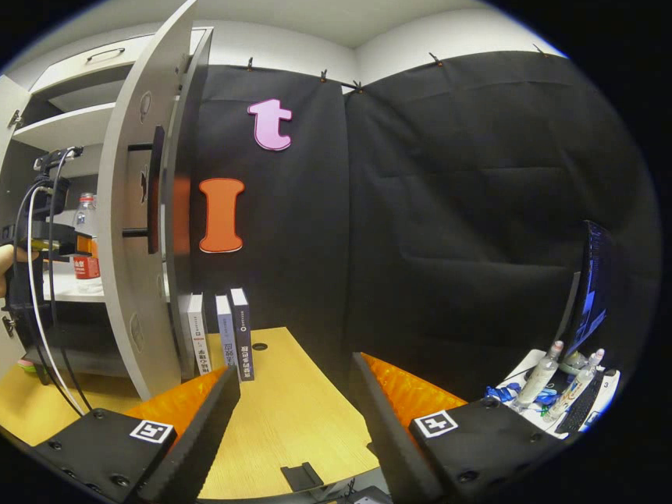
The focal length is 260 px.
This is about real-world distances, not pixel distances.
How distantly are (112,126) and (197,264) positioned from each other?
77.5 cm

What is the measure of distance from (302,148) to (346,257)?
56.6cm

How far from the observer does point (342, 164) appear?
1.05 m

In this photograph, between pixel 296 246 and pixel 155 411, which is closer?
pixel 155 411

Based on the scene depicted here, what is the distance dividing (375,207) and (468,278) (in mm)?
493

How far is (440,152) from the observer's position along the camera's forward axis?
2.616 ft

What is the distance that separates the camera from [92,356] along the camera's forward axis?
33.1 cm

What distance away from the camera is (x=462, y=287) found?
791 millimetres

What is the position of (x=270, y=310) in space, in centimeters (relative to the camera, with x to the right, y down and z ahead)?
(-26.6, 27.5, 98.0)

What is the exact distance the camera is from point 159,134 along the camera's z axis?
172 mm

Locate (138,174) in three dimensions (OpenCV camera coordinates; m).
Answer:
(-0.220, -0.107, 0.206)

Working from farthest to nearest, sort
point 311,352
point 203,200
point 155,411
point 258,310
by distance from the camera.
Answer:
point 311,352
point 258,310
point 203,200
point 155,411

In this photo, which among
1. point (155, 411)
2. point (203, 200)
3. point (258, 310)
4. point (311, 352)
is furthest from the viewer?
point (311, 352)

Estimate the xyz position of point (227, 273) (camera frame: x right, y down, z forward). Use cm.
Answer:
(-40.8, 9.2, 87.3)

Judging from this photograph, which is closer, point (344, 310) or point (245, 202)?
point (245, 202)

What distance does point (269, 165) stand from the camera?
0.90 m

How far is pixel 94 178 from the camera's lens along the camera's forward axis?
44.8 cm

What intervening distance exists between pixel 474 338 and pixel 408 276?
381 mm

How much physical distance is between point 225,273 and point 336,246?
0.48 metres

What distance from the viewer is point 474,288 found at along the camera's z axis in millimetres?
759

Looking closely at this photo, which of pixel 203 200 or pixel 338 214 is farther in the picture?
pixel 338 214

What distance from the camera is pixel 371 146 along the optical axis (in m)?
1.00

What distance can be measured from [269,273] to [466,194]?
2.667ft
